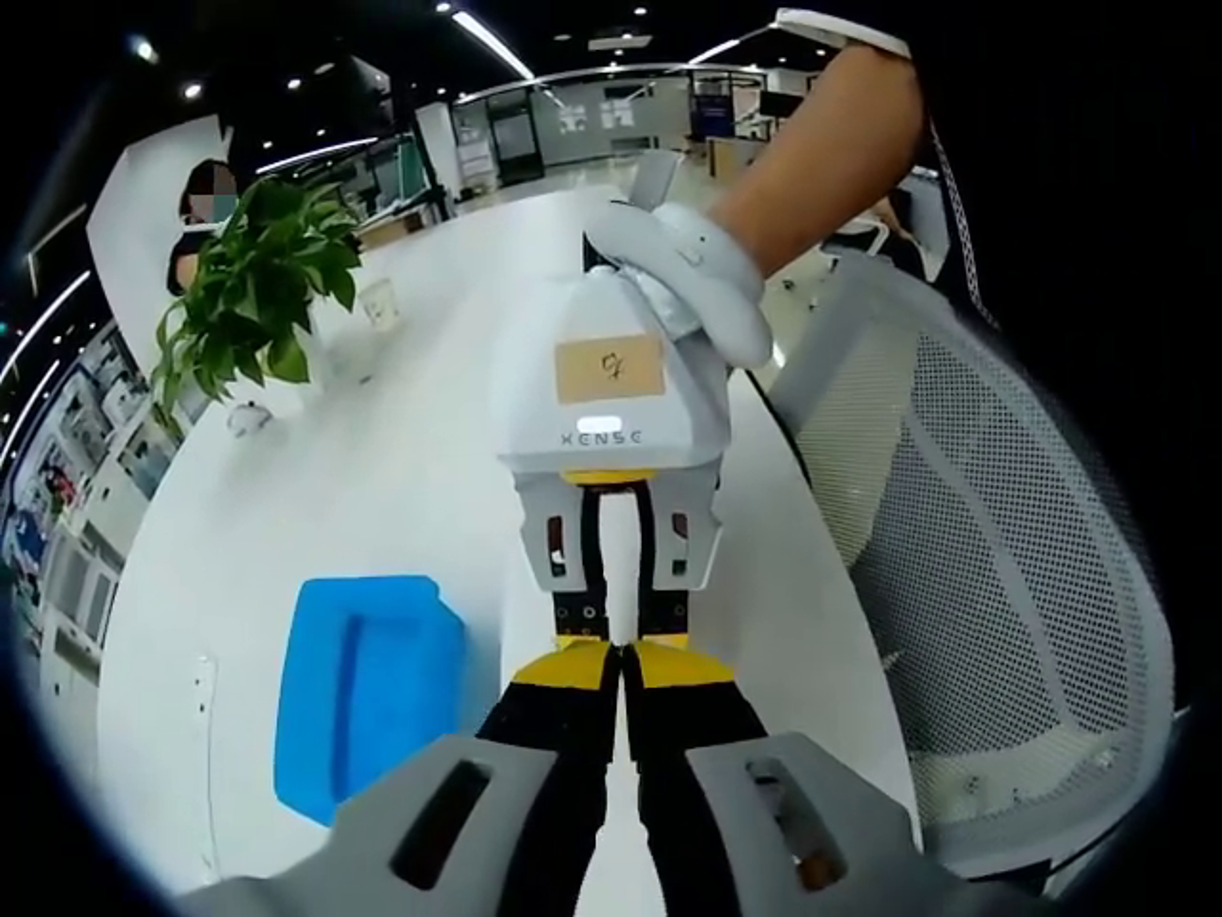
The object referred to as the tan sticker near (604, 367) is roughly 2.5 centimetres long.
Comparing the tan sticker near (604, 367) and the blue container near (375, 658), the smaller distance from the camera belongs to the tan sticker.
